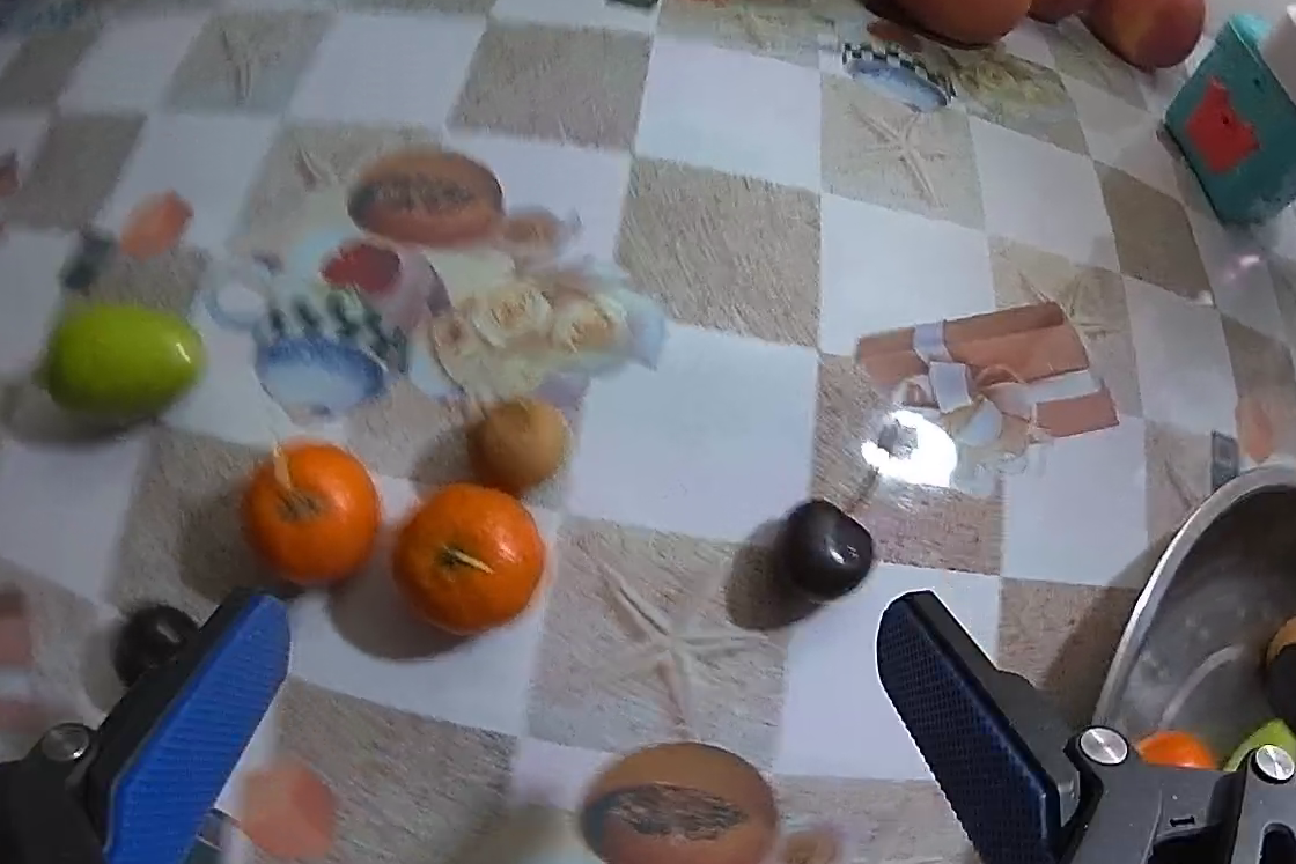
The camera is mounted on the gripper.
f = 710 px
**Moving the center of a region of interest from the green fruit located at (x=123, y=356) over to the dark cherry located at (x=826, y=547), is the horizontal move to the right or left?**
right

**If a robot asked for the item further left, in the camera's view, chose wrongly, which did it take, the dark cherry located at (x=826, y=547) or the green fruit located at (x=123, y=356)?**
the dark cherry

